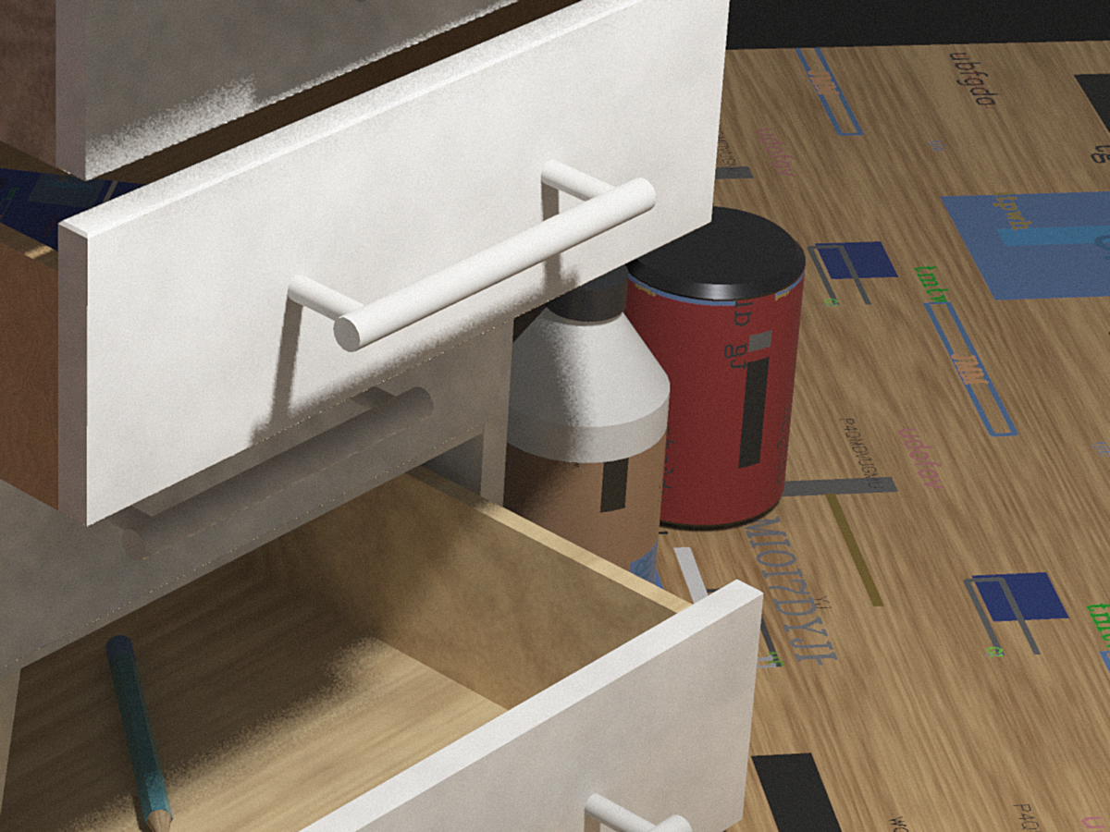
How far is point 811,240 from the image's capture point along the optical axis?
1.973 m

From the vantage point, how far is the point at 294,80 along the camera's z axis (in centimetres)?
127.7

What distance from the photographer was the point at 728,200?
2003 millimetres

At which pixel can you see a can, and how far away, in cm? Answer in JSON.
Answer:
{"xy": [722, 362], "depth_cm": 171.1}

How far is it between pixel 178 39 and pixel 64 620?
26.6cm

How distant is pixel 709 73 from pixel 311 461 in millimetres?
180

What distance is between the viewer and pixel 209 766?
1.566 metres

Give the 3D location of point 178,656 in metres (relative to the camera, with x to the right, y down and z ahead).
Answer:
(-0.137, 0.088, 1.625)

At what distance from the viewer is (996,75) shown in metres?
2.133

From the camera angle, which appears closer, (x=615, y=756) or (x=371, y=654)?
(x=615, y=756)

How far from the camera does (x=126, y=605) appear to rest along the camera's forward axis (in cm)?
147.0

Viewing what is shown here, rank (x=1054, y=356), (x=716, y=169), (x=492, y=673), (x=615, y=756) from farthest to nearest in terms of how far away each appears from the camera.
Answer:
(x=716, y=169) → (x=1054, y=356) → (x=492, y=673) → (x=615, y=756)

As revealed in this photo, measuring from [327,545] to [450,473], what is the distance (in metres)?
0.064

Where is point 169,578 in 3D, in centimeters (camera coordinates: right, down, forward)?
(-12.7, 5.3, 146.2)

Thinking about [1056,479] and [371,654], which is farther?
[1056,479]

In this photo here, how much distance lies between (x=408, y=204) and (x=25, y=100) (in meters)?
0.149

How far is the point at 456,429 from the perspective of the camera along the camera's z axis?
5.100ft

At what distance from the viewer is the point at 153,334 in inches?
49.99
